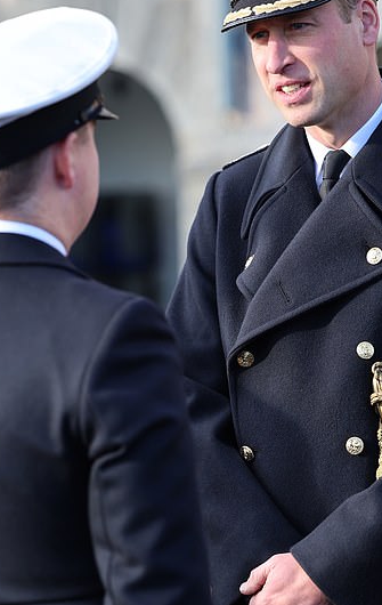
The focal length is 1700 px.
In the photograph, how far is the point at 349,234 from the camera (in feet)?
10.9

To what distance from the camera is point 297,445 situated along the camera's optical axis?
3275 millimetres

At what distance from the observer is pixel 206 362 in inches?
136

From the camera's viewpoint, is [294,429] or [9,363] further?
[294,429]

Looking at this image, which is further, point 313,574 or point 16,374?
point 313,574

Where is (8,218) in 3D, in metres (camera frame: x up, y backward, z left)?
(0.12, -2.52, 0.27)

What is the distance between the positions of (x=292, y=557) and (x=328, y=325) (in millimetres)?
466

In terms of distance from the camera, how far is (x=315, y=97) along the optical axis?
3330 mm

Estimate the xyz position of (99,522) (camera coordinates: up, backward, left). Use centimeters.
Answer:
(-30, -234, 13)

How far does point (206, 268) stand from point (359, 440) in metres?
0.53

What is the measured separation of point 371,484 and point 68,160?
3.34 feet

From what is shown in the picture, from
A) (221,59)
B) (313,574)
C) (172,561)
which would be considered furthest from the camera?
(221,59)

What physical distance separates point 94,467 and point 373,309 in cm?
104

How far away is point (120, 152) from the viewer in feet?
79.1

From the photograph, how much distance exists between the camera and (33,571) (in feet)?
7.84

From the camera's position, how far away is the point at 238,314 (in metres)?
3.42

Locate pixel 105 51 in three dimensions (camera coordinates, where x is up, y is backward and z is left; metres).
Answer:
(0.38, -2.59, 0.13)

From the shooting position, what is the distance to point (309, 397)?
3271 mm

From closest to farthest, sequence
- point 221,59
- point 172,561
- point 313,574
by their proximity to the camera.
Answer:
point 172,561
point 313,574
point 221,59

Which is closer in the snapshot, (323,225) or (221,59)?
(323,225)

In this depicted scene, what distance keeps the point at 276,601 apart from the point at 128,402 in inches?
35.6

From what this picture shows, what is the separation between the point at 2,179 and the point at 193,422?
1.02m

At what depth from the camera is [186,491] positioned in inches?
93.5
